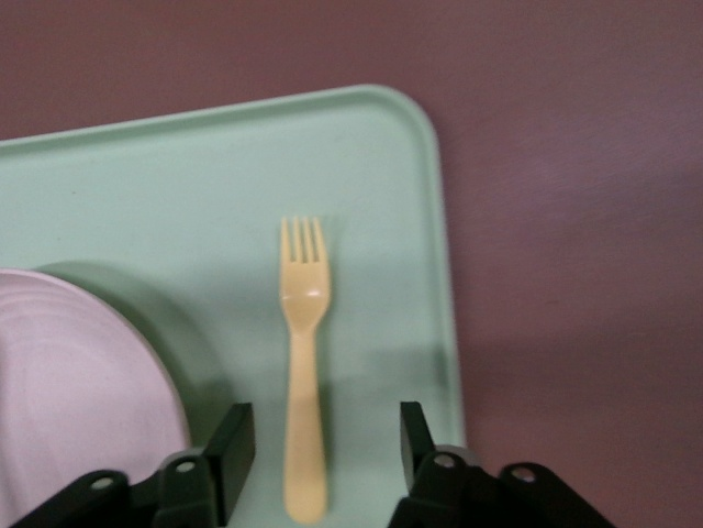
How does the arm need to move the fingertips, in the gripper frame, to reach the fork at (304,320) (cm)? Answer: Left: 1.3 centimetres, up: 2.7 centimetres and forward: 5.1 centimetres.
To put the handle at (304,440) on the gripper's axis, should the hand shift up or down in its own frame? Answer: Down.
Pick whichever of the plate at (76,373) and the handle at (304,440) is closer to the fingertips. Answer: The handle.
